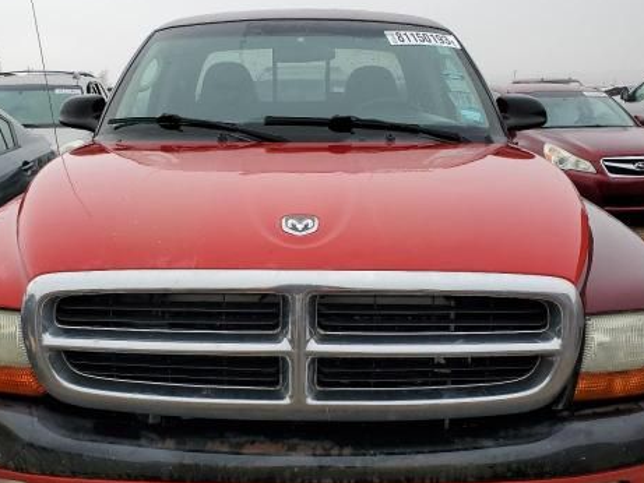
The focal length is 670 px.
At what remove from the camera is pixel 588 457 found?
1.62 meters

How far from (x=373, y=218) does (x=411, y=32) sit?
66.7 inches

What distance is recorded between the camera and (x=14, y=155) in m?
4.70

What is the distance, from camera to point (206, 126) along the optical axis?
2.62 m

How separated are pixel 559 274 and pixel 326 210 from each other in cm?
60

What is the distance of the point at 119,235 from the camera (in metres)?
1.70

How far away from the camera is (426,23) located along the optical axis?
3.41 meters

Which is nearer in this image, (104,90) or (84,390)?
(84,390)

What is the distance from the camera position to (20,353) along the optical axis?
1.63m

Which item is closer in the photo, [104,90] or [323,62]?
[323,62]

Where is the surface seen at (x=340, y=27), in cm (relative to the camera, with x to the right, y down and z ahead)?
(8, -98, 312)

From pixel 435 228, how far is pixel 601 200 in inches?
244

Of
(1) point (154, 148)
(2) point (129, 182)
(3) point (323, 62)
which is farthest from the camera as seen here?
(3) point (323, 62)

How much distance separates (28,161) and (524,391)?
4.22 m

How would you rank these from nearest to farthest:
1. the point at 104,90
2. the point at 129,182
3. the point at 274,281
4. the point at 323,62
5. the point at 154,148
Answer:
1. the point at 274,281
2. the point at 129,182
3. the point at 154,148
4. the point at 323,62
5. the point at 104,90

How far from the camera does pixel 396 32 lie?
10.3ft

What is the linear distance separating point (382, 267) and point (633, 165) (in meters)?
6.69

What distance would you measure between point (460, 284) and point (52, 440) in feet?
3.42

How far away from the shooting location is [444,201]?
1.90 meters

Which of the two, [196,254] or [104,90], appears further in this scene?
[104,90]

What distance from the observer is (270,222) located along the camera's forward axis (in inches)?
67.6

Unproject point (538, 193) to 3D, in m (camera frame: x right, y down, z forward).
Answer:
(0.64, -0.14, 2.05)

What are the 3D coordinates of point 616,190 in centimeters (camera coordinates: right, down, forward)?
(310, -53, 731)
